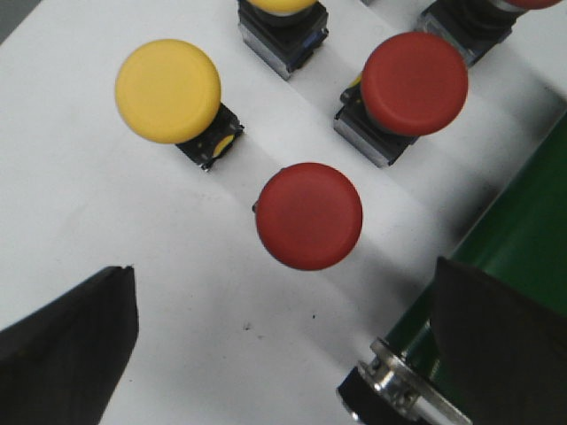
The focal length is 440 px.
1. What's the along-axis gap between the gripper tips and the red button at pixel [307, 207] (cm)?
4.5 cm from the fingertips.
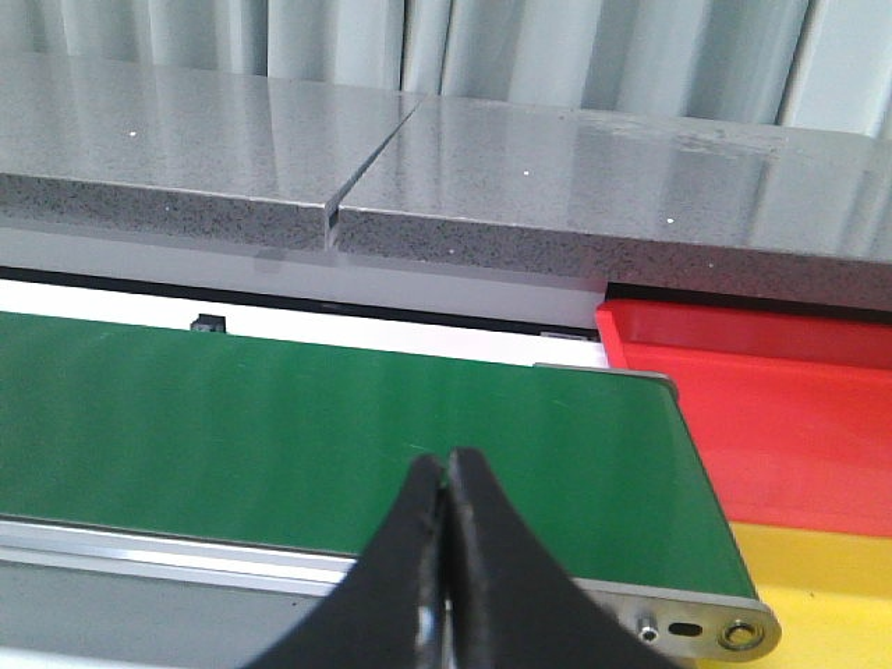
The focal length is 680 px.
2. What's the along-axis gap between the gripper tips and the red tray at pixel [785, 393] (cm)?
34.2 cm from the fingertips.
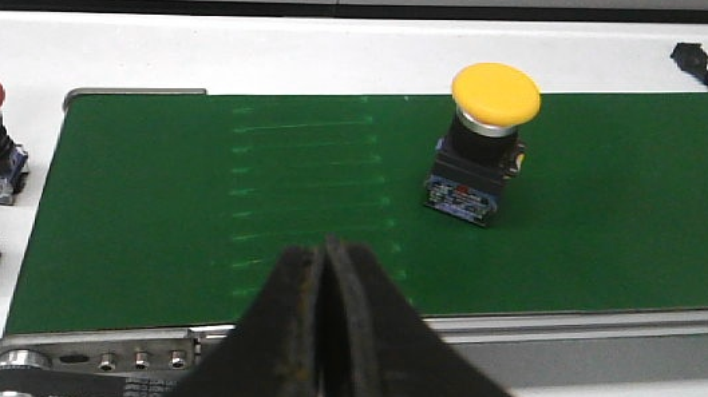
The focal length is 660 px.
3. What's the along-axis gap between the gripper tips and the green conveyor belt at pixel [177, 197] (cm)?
20.3 cm from the fingertips.
